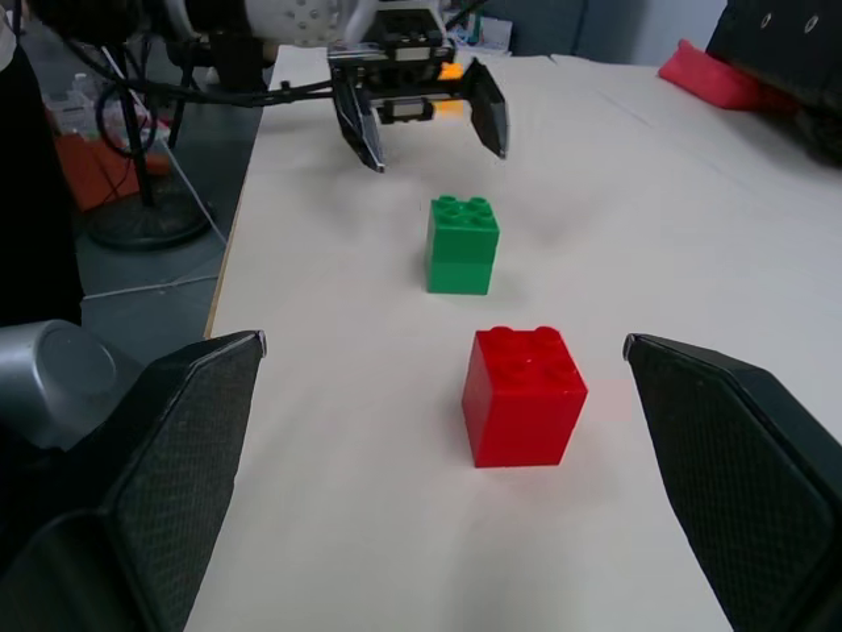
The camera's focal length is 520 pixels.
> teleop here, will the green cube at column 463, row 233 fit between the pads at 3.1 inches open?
Yes.
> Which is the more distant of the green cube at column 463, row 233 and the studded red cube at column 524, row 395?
The green cube.
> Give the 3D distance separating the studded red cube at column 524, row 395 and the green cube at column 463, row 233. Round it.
4 inches.
